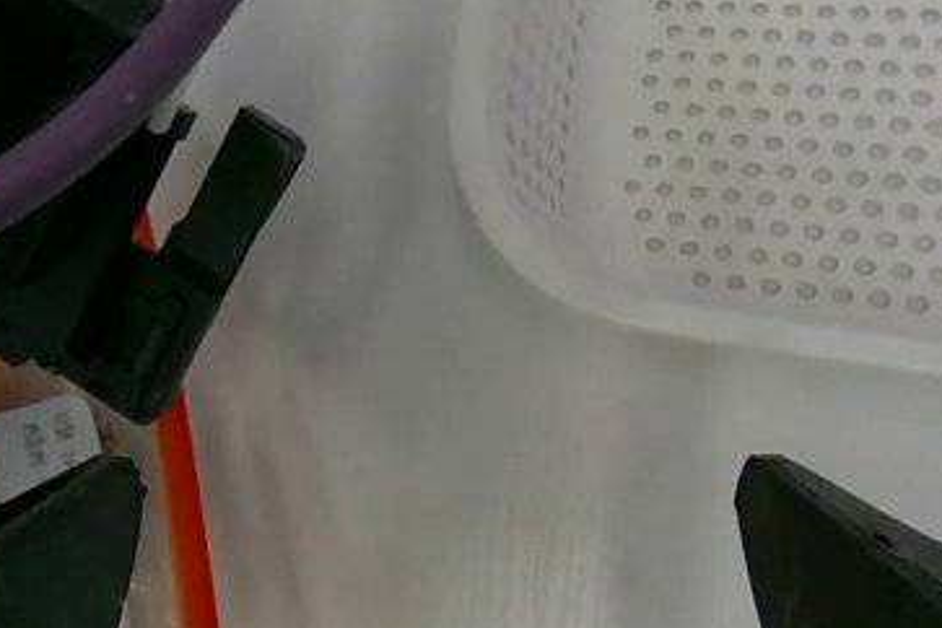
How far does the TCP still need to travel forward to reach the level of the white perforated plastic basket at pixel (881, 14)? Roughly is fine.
About 10 inches, forward only.
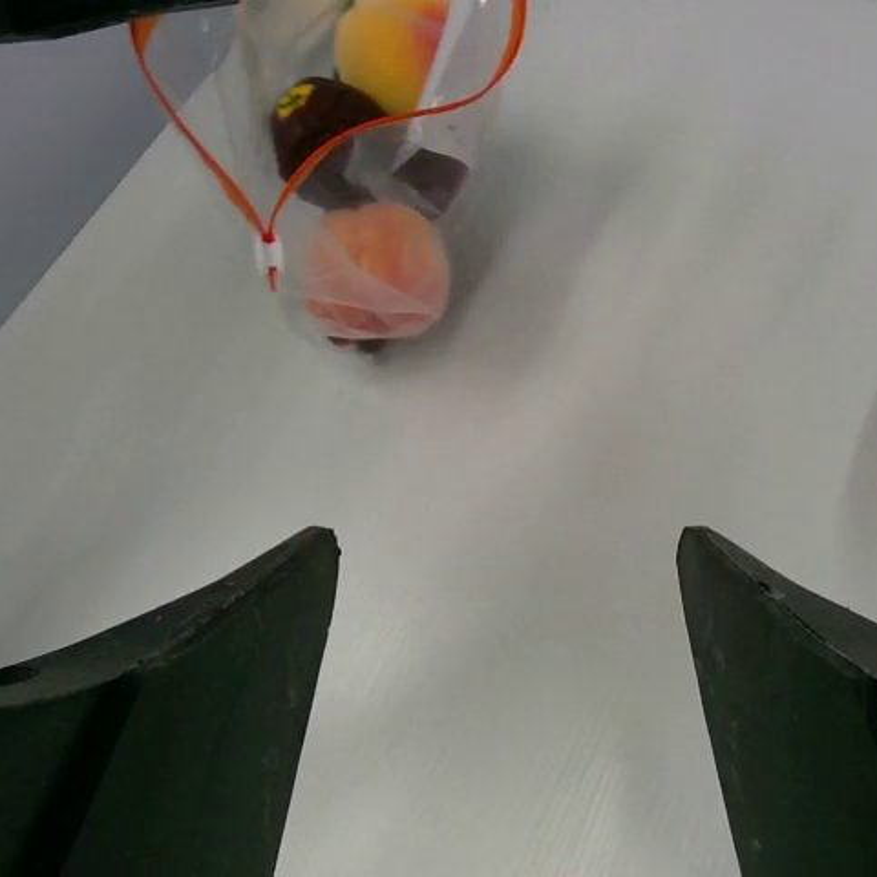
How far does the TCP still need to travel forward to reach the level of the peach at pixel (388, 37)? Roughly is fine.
About 12 inches, forward only.
